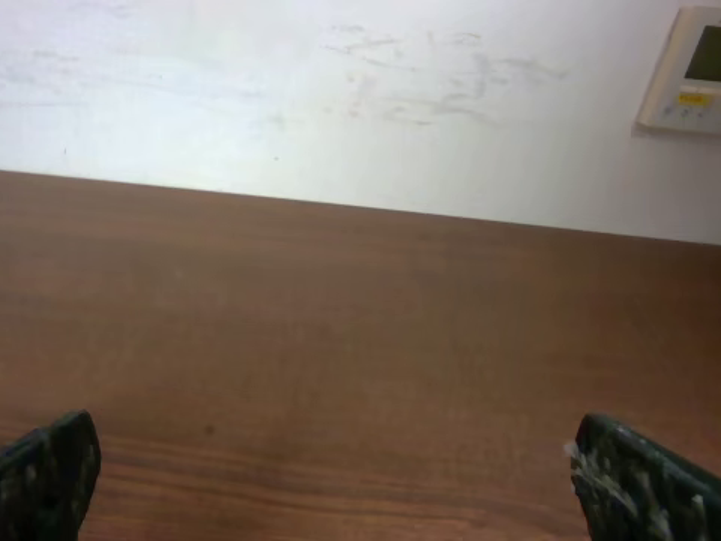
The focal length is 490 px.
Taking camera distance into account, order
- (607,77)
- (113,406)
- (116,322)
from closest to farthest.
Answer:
1. (113,406)
2. (116,322)
3. (607,77)

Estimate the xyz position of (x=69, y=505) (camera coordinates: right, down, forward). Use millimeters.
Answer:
(-50, 41, 81)

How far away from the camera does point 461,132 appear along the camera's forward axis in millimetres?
581

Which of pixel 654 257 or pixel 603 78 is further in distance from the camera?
pixel 654 257

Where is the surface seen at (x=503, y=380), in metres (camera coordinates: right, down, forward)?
(0.109, 0.084, 0.376)

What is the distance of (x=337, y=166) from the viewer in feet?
1.965

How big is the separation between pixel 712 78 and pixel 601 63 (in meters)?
0.118

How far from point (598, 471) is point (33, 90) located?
67.4cm

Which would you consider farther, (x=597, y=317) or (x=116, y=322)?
(x=597, y=317)

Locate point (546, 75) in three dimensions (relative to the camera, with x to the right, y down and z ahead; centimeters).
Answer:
(20.7, -21.7, 55.0)

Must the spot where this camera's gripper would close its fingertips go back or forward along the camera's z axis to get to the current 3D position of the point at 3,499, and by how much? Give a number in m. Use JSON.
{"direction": "back", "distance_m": 0.030}

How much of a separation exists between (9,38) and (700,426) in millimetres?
755

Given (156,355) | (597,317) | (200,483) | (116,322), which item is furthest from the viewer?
(597,317)

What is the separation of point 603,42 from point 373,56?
249mm

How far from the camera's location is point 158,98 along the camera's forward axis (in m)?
0.556

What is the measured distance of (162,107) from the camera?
1.842 feet

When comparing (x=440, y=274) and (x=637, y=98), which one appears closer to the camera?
(x=440, y=274)

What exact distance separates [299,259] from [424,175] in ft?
0.677

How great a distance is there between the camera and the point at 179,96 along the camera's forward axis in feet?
1.824

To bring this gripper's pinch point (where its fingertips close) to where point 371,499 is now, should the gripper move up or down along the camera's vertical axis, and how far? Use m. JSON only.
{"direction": "down", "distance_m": 0.094}

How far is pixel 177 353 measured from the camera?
35.6 cm

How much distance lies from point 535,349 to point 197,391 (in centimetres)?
27.3

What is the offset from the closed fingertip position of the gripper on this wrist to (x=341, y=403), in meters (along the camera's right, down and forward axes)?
(-0.009, 0.057, 0.240)

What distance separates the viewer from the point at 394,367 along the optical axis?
0.374 meters

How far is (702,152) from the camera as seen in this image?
0.594 metres

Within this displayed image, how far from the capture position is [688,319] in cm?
48.7

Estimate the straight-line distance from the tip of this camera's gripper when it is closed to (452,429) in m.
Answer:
0.252
